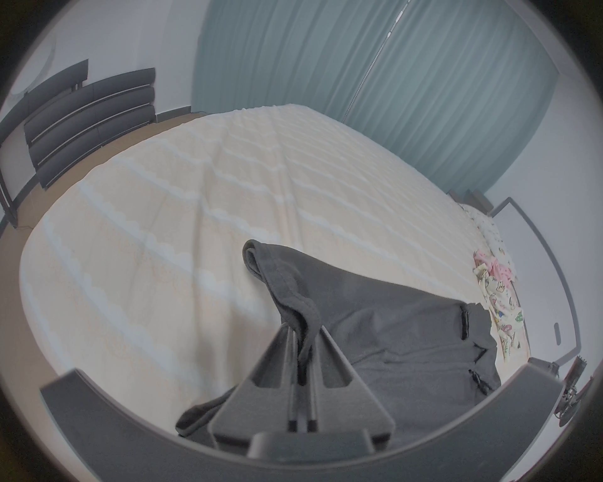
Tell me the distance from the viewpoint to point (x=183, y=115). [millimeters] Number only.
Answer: 1292
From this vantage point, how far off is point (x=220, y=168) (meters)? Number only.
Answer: 0.237
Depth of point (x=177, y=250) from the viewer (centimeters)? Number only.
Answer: 13.7
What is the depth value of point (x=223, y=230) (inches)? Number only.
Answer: 6.8
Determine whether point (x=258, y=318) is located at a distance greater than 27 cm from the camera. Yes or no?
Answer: no
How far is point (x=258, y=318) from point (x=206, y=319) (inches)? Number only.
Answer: 1.7
